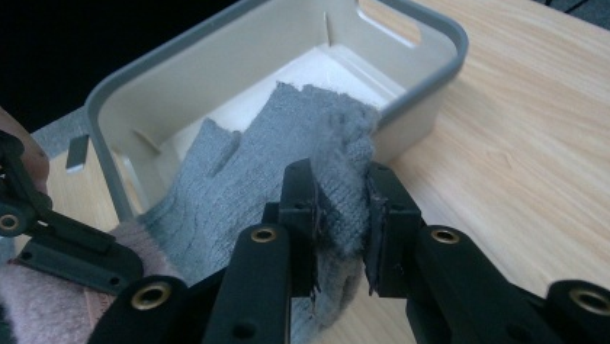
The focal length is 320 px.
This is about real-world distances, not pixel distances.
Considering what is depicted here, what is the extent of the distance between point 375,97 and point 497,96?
11.3 centimetres

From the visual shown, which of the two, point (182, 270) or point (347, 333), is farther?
point (347, 333)

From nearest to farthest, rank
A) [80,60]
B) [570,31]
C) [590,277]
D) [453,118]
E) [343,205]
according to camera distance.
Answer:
[343,205]
[590,277]
[453,118]
[570,31]
[80,60]

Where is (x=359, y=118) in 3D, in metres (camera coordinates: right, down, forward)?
(0.019, -0.018, 0.108)

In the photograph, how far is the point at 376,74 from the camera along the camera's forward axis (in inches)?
13.11

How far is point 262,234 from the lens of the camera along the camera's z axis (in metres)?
0.07

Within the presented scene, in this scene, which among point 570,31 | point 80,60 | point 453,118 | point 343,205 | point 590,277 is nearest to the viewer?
point 343,205

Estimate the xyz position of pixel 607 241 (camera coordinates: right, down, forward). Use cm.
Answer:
(21.0, 4.8, 21.8)

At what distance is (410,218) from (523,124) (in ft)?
0.88

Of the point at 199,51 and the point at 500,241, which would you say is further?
the point at 199,51

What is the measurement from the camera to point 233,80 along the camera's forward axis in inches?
13.33

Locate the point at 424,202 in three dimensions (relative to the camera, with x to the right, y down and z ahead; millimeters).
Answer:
(97, 25, 256)

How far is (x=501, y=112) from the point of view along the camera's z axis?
0.29m

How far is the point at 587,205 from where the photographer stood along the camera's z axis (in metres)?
0.23

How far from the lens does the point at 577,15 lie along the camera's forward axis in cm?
112.3

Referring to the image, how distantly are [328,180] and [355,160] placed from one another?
0.01m

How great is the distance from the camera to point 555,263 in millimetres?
216

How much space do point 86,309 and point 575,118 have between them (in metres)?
0.36

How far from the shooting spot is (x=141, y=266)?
10.6 cm

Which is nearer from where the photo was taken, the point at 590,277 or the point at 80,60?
the point at 590,277

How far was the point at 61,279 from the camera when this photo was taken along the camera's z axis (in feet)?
0.35

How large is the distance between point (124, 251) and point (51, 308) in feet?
0.09
